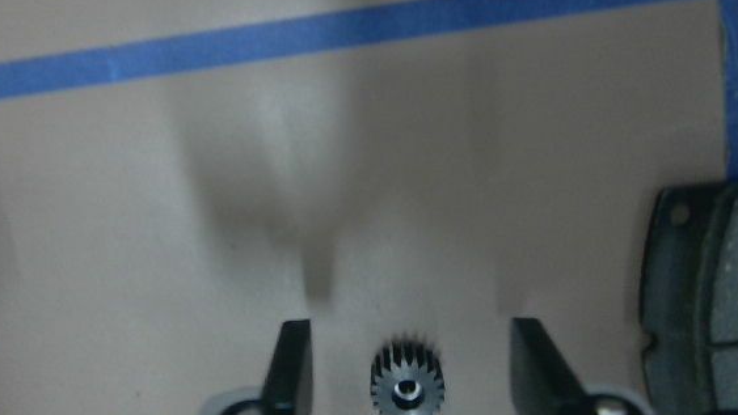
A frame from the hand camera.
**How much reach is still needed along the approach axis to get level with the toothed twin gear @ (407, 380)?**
0.015 m

